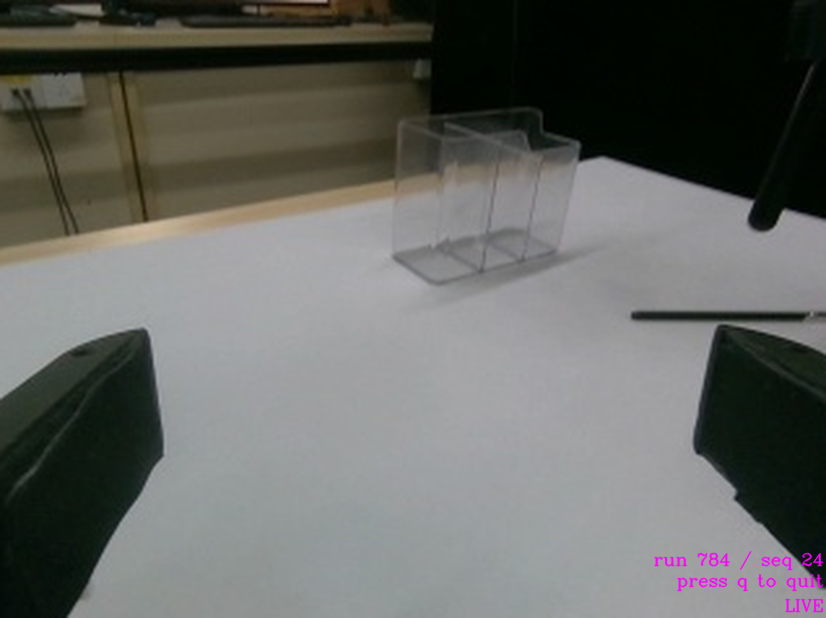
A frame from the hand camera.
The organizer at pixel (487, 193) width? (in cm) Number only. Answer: 13.2
